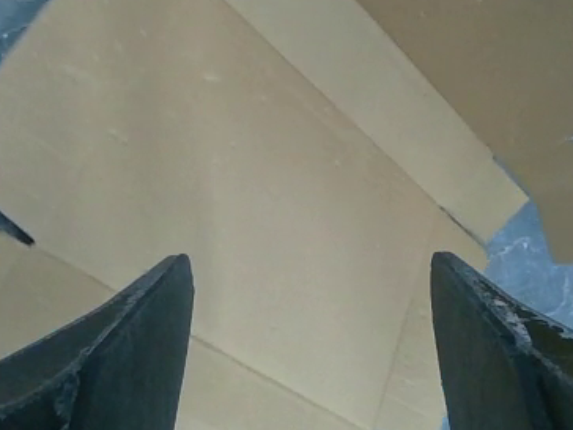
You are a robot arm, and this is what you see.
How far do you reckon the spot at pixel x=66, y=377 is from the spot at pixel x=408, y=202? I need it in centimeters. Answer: 40.2
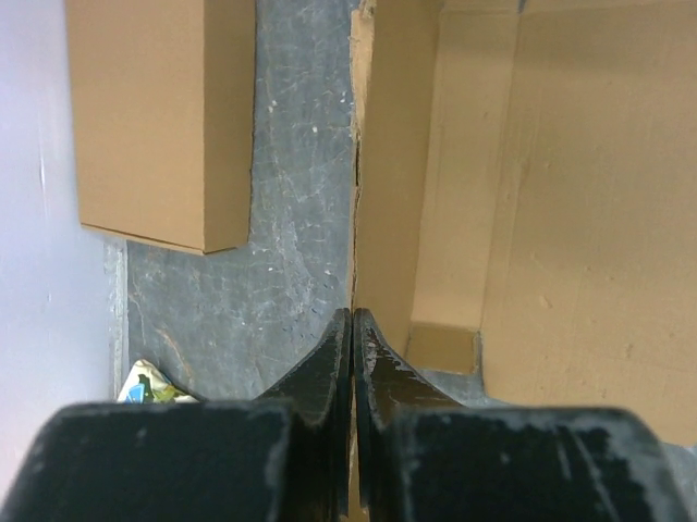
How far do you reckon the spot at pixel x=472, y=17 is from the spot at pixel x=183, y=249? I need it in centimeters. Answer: 32.7
